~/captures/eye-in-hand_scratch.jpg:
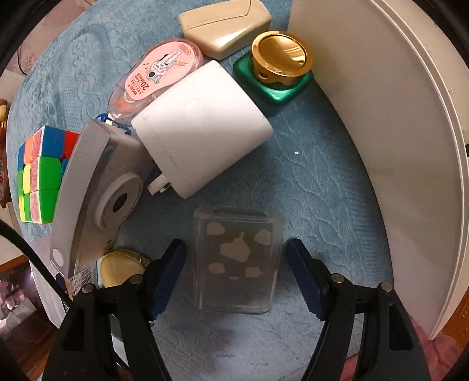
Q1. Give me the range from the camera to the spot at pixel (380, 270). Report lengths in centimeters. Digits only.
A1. 15.0

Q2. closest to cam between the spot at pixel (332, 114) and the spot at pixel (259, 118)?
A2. spot at pixel (259, 118)

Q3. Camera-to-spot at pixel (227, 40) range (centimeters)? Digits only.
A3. 12.0

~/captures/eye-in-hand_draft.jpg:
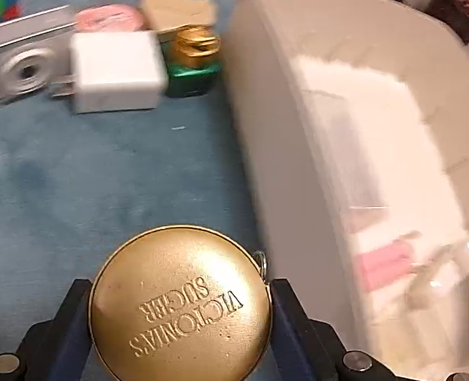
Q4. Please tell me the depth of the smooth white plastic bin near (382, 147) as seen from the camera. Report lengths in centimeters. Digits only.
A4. 33.3

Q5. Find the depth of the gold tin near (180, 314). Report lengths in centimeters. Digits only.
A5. 9.8

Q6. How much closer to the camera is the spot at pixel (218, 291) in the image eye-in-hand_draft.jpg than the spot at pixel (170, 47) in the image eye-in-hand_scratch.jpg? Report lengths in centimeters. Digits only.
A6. 2.0

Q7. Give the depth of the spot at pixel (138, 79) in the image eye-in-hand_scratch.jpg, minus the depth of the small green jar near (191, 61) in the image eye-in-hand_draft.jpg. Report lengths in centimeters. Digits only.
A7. -13.3

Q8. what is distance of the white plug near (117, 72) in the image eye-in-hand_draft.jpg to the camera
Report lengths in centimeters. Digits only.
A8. 23.1

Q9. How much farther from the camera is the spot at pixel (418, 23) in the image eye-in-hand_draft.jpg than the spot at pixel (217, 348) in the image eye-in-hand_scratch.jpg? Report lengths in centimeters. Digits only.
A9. 17.2

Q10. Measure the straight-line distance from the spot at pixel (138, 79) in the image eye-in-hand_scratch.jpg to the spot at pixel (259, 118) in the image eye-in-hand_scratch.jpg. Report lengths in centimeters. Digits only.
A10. 11.8

